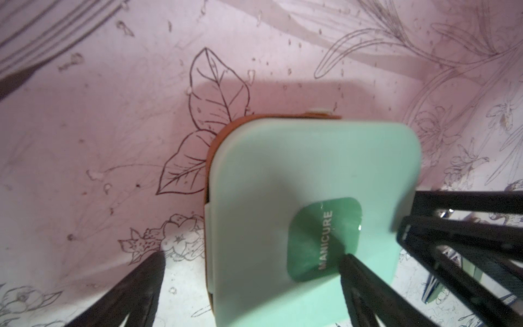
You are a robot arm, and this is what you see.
Input: Relative to the gripper, is the mint-green case at pixel (x=286, y=164) on the right or the left in this photo?
a) left
b) right
Output: b
Input: Given the location of the rounded darker-green label at pixel (x=325, y=225), what camera-frame translation (left/right, up/down, forward/back) would bring the mint-green case at pixel (x=286, y=164) to it?
a) left by 2.1 cm, up by 2.7 cm, forward by 1.3 cm
b) left by 2.1 cm, down by 2.7 cm, forward by 1.3 cm
c) right by 2.1 cm, up by 2.7 cm, forward by 1.3 cm
d) right by 2.1 cm, down by 2.7 cm, forward by 1.3 cm
Output: d
